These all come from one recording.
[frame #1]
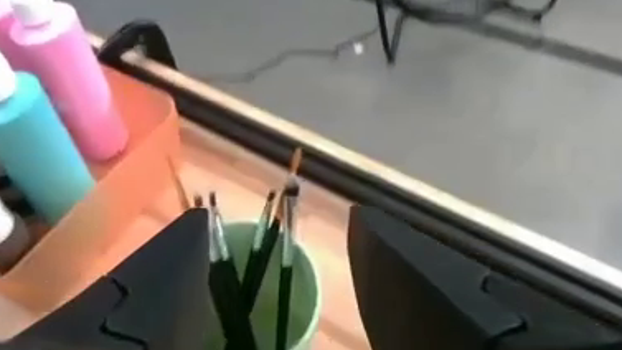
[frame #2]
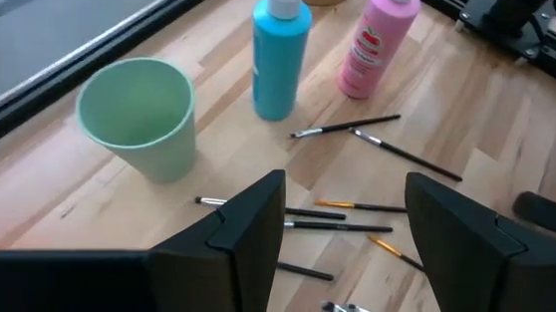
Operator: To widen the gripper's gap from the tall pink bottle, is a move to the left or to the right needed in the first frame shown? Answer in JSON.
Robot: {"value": "right"}
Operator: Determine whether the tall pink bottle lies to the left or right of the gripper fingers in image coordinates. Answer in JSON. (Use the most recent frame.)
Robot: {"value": "right"}
